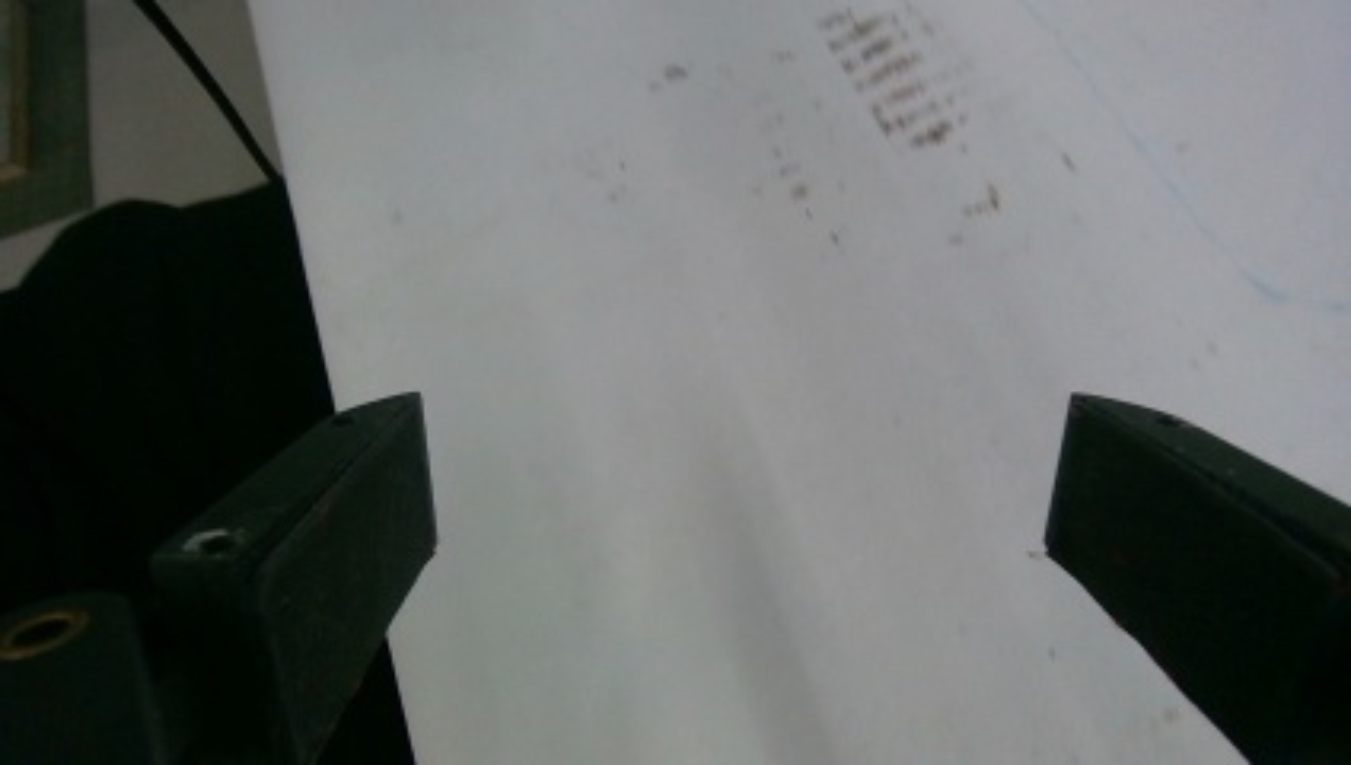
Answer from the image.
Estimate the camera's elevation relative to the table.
22.1 cm.

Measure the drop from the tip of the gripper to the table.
11.2 cm.

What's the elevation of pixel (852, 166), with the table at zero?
0.0 cm.

